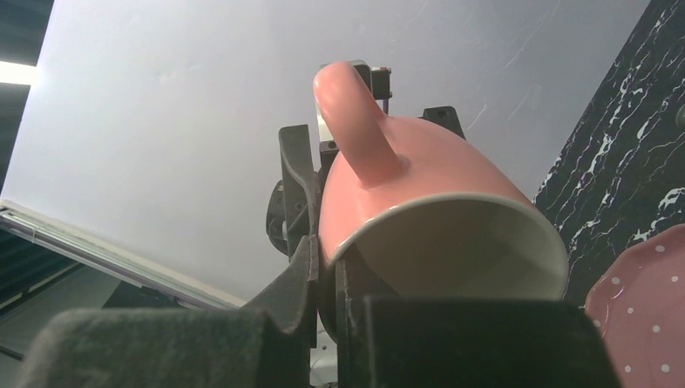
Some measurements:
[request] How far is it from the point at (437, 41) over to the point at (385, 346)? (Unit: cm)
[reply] 73.3
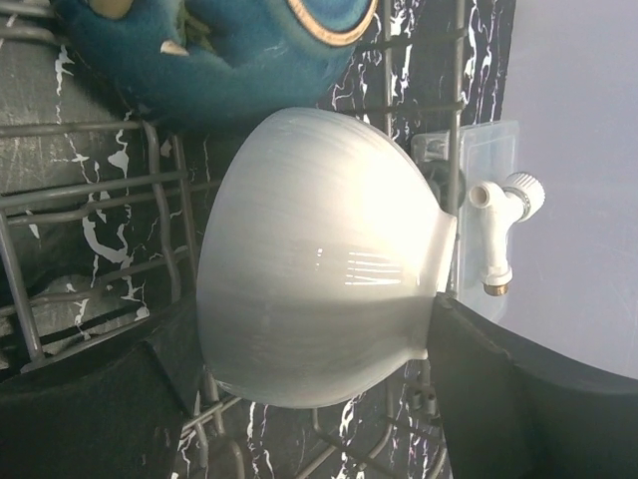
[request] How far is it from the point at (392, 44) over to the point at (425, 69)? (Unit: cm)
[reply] 5.3
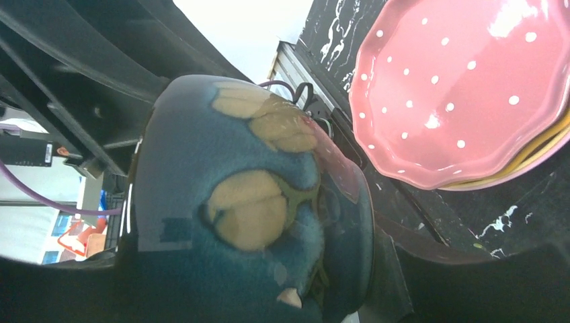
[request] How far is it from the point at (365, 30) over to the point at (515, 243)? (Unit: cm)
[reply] 32.8
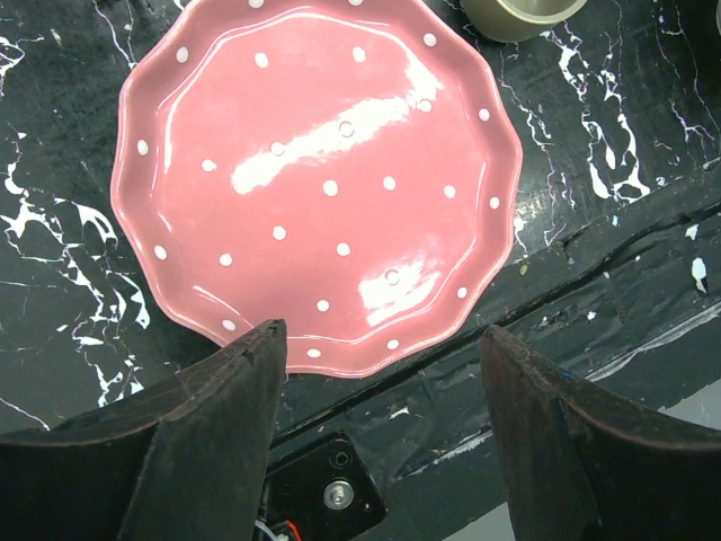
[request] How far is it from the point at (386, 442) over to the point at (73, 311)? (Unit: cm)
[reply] 20.9
